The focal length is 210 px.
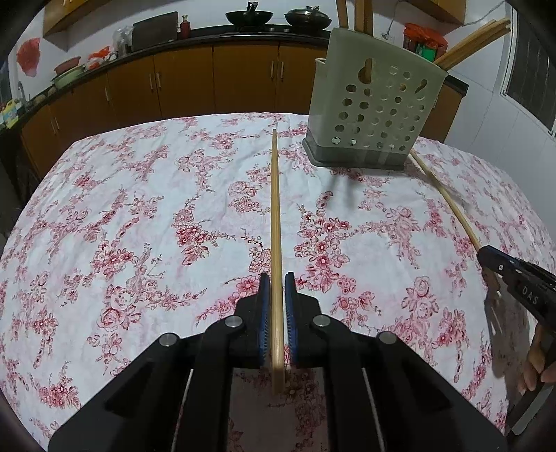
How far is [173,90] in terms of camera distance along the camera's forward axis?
1.047m

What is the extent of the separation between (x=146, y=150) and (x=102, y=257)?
0.519ft

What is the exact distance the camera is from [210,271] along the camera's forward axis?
13.6 cm

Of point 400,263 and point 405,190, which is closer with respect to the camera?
point 400,263

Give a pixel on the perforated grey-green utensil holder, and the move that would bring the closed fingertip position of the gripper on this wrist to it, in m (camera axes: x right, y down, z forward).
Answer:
[371,111], offset (0.092, -0.146, 0.043)

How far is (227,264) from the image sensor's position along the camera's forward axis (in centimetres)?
14.1

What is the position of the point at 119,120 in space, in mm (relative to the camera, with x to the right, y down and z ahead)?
(-1146, -768, 1100)

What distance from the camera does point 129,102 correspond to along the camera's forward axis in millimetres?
1022

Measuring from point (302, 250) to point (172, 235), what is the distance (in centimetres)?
9.9

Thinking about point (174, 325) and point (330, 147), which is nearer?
point (174, 325)

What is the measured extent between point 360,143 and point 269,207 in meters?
0.122

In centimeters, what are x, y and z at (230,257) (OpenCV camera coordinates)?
(-3.2, 2.1, 14.5)

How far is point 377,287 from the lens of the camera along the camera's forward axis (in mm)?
136

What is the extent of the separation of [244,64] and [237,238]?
4.224ft

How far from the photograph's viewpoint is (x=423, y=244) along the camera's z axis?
0.163 metres

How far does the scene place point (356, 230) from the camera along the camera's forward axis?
16.8 centimetres

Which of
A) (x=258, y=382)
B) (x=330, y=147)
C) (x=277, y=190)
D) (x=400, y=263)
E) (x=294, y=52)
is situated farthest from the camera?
(x=294, y=52)

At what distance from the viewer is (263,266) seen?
5.60 inches

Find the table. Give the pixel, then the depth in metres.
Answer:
[104, 208], 0.161 metres

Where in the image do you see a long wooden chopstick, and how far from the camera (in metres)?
(275,222), 0.155 metres
